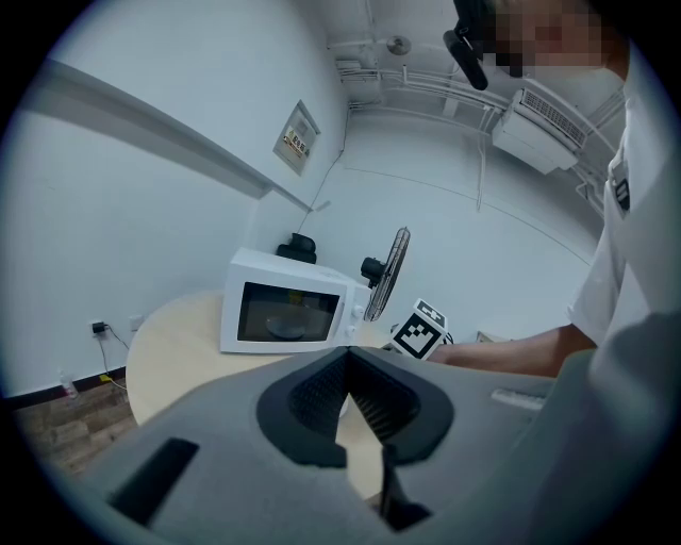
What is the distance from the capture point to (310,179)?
1.53 metres

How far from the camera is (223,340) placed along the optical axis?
13.06 inches

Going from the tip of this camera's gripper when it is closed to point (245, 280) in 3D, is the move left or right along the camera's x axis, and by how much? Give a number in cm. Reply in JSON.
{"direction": "left", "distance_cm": 23.6}

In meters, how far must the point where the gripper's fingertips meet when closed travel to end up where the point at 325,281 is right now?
0.34

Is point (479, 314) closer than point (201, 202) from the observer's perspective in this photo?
No

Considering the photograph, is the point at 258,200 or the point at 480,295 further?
the point at 480,295

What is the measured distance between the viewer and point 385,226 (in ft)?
5.38

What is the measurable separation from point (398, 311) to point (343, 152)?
78.83 inches

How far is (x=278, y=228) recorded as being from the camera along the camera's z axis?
1436 millimetres

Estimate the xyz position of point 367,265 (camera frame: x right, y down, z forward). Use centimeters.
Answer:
(17.8, -3.7, 121.5)

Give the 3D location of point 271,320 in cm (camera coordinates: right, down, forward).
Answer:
(-19.3, 13.5, 39.6)

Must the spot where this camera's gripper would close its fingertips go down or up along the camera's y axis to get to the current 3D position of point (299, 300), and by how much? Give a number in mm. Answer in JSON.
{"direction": "down", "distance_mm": 29}

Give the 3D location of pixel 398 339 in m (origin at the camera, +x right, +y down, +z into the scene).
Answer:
(0.079, 0.101, 0.219)

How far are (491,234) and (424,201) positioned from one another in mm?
836

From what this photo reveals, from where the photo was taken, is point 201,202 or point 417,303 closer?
point 417,303

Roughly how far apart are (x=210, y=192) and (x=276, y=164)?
1.736 feet

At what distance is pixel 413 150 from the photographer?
5.029 feet

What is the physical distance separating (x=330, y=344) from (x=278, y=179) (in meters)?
1.27

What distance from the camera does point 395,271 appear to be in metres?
1.21

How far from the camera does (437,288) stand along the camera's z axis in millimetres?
1525

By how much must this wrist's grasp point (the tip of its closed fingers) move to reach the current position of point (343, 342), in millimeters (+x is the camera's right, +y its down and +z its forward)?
(-12, 200, 427)

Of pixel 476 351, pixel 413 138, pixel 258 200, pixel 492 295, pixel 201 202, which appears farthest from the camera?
pixel 413 138

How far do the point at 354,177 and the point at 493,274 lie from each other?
1.90 meters

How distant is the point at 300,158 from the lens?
128.7 cm

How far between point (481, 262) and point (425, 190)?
3.240ft

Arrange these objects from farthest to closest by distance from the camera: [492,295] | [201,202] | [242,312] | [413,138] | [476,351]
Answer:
[413,138]
[492,295]
[201,202]
[242,312]
[476,351]

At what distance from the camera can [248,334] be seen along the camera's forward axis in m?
0.37
